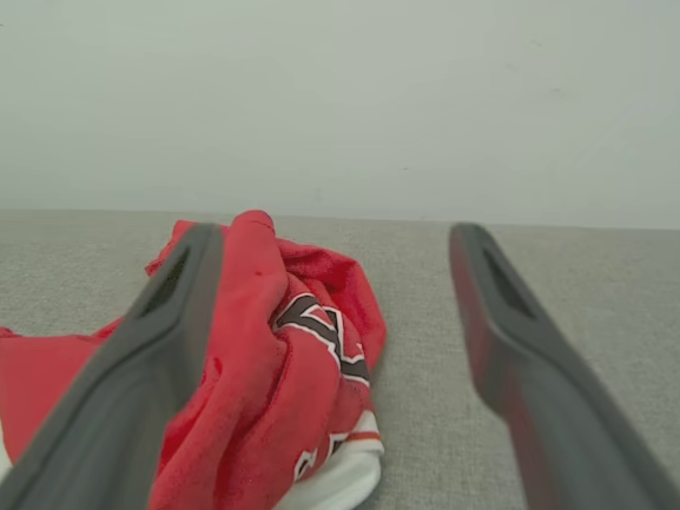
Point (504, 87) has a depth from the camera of 61.9 cm.
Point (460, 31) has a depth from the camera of 59.6 cm.
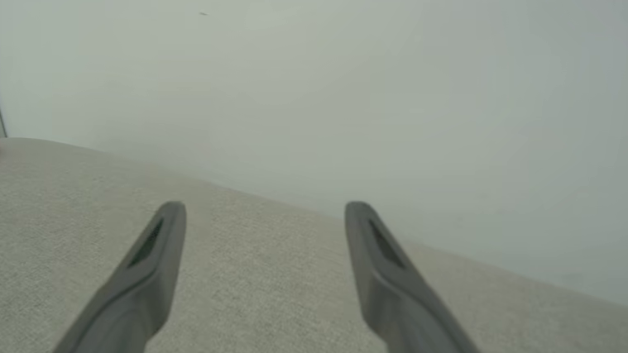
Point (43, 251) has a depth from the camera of 26.7 cm.
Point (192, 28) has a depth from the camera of 57.7 cm.
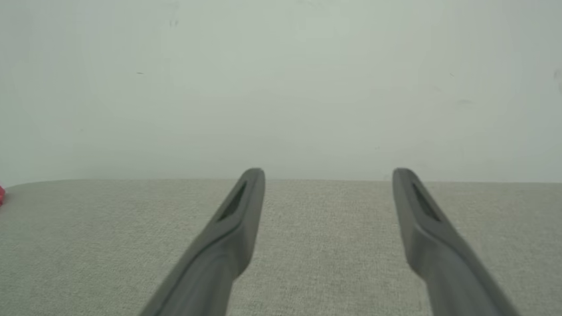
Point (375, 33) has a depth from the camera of 56.0 cm.
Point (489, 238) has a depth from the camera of 30.5 cm.
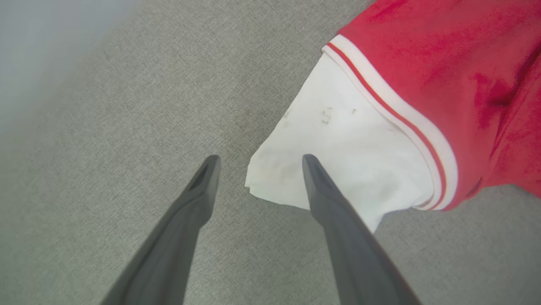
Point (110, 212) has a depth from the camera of 17.3 cm.
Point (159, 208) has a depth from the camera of 16.9 cm.
